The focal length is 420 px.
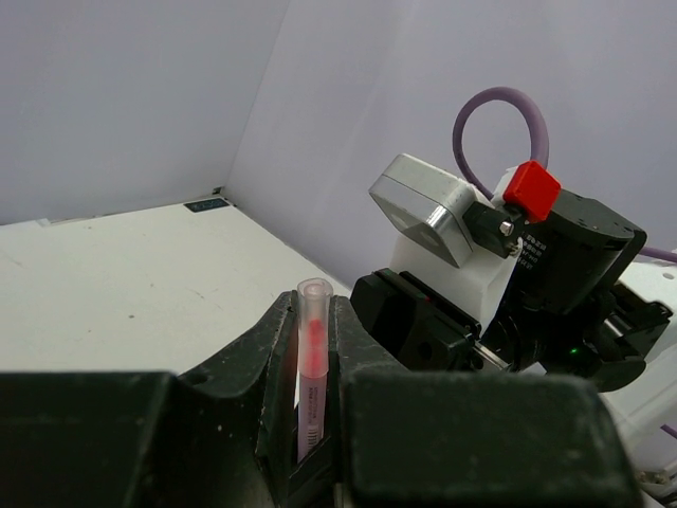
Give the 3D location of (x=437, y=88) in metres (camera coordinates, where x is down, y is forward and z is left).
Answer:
(-0.296, 0.721, -0.187)

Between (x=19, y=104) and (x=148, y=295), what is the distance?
0.294m

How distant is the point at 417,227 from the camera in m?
0.168

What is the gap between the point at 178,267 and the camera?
26.37 inches

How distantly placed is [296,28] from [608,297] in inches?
30.61

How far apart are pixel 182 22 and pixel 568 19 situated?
23.22 inches

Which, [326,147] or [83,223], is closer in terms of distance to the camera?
[83,223]

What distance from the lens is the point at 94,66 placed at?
1.888 ft

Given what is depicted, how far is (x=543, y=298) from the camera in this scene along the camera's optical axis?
0.222 metres

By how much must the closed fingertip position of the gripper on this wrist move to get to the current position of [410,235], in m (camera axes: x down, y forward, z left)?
(-0.027, 0.036, -0.041)

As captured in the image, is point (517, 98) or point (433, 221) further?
point (517, 98)

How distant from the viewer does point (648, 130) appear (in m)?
0.602

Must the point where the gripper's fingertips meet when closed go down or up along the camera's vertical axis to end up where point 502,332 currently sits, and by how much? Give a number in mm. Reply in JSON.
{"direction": "down", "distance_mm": 25}

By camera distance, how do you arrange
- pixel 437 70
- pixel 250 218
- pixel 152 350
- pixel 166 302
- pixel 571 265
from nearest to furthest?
pixel 571 265 < pixel 152 350 < pixel 166 302 < pixel 437 70 < pixel 250 218

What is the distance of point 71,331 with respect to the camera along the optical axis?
0.491m

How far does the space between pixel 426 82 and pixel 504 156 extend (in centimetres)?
18.7

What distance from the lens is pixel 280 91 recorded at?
86.4cm

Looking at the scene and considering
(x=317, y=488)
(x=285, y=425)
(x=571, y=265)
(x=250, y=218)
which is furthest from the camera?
(x=250, y=218)

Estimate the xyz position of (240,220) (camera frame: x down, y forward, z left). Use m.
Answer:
(-0.079, 0.880, 0.190)

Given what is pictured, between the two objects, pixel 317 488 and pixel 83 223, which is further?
pixel 83 223

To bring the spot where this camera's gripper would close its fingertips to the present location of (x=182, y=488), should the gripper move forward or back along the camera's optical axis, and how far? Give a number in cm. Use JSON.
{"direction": "back", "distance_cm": 10.6}

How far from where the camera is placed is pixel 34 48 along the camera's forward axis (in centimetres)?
50.4

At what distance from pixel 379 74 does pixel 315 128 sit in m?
0.165

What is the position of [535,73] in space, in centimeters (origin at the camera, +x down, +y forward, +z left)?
(-29.1, 64.9, -32.4)

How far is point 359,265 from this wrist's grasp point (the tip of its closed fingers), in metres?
0.734

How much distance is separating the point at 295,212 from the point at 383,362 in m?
0.849

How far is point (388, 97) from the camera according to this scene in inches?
30.12
